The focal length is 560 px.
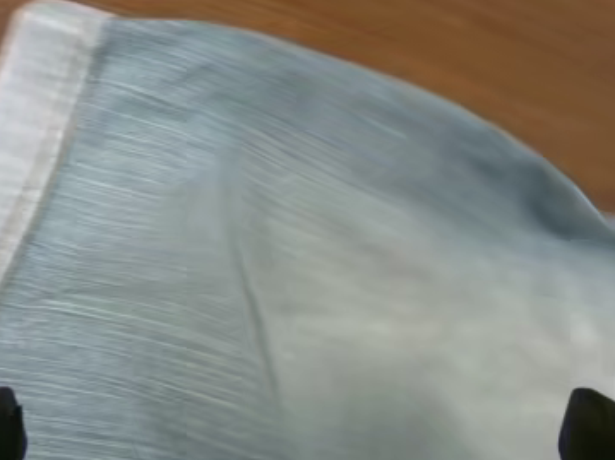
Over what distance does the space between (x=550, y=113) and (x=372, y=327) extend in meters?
0.189

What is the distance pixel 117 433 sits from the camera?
0.649 feet

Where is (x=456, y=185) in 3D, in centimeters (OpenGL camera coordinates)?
(7.8, 2.3, -29.3)

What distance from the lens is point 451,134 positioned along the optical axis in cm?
30.4

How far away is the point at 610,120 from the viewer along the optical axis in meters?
0.359

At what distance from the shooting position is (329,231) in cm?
25.6

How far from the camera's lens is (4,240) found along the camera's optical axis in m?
0.204

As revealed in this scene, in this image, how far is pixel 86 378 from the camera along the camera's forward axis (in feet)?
0.655

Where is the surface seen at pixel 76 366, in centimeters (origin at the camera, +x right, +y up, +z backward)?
(-8.4, -4.9, -20.0)

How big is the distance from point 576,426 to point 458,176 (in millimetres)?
214

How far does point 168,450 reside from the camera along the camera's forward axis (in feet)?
0.663

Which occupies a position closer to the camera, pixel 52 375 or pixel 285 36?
pixel 52 375

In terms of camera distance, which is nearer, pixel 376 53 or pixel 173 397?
pixel 173 397

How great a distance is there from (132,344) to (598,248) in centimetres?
25.7

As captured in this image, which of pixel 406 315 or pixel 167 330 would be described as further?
pixel 406 315

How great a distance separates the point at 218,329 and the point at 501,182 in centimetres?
17.7

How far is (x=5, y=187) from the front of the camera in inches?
8.28

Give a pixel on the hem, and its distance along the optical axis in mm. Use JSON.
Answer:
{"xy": [4, 168], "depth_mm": 212}
